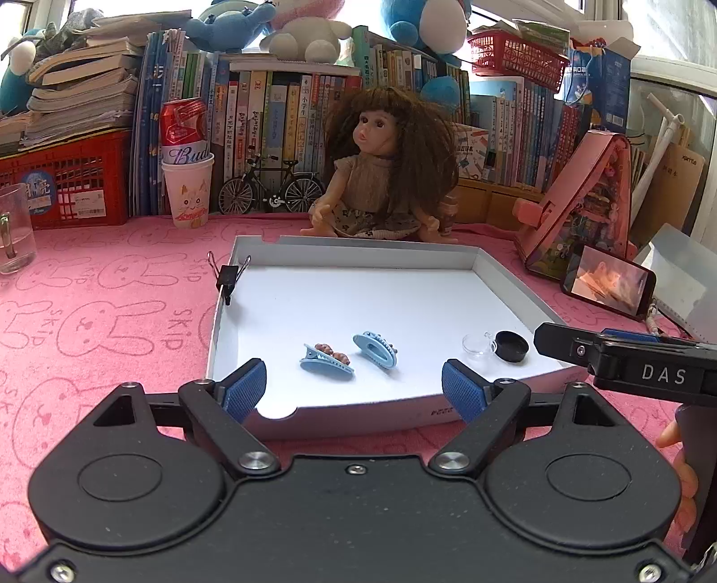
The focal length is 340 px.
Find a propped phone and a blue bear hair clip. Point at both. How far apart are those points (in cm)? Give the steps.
Propped phone: at (601, 278), depth ≈ 39.5 cm
Blue bear hair clip: at (372, 345), depth ≈ 25.1 cm
Offset across the image ≈ 35.1 cm
Depth offset = 39.5 - 25.1 = 14.4 cm
Straight-line distance = sqrt(offset across the image^2 + depth offset^2) = sqrt(35.1^2 + 14.4^2) = 37.9 cm
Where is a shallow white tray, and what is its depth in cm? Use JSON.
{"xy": [302, 290], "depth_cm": 32.5}
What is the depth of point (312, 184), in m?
0.519
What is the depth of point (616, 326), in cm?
35.5
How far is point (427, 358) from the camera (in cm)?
26.2
